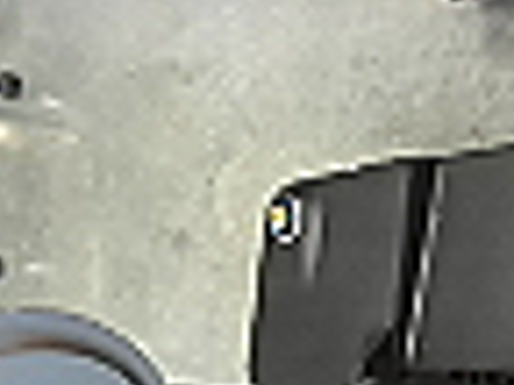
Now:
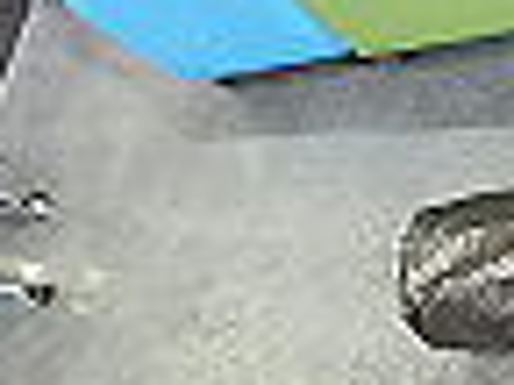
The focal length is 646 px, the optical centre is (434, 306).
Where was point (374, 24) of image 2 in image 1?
out of view
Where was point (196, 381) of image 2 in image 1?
[187, 132]
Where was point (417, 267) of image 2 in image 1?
out of view
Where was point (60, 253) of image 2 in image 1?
[16, 39]
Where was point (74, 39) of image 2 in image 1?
out of view
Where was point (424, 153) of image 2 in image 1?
out of view
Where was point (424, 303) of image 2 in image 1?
out of view
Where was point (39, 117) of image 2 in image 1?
out of view
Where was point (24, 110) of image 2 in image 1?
out of view
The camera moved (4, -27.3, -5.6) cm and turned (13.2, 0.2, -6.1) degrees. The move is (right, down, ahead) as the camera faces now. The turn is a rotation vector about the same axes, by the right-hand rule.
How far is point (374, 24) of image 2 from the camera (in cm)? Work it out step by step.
Same point in image 1: out of view, so can't triangulate
Depth ≈ 116.7 cm
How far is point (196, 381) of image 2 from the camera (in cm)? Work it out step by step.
Same point in image 1: (187, 132)
Lens distortion: small
With the camera's turn undone = (187, 132) rotated by (-13.2, -0.2, 6.1) degrees = (205, 260)
Disparity in y = 260 − 381 = -121 px
Pixels from centre = 260 − 306 = -46 px
Depth = (focal length × move down − pixels from centre × move ahead) ÷ disparity = (646 × (-27.3) − (-46) × (-5.6)) ÷ (-121) = (-17635.8 − 257.6) ÷ (-121) = -17893.4 ÷ (-121) = 147.9 cm
